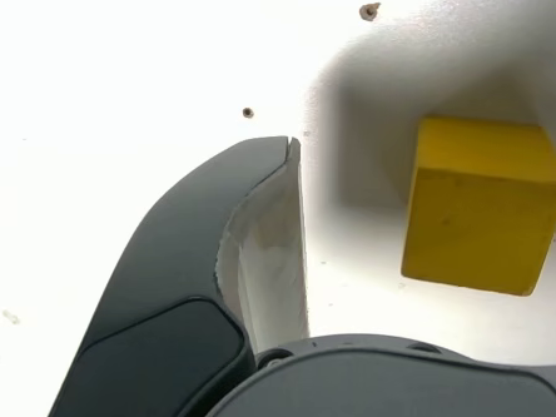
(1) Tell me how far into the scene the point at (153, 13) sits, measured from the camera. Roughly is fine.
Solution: About 0.17 meters.
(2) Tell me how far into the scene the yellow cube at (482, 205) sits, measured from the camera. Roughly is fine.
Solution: About 0.14 meters.
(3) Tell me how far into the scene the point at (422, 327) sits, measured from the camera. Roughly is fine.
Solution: About 0.22 meters.
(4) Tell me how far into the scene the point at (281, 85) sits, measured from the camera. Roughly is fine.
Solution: About 0.18 meters.
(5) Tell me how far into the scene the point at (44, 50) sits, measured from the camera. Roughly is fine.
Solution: About 0.19 meters.
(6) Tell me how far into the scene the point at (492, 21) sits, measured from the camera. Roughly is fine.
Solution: About 0.15 meters.
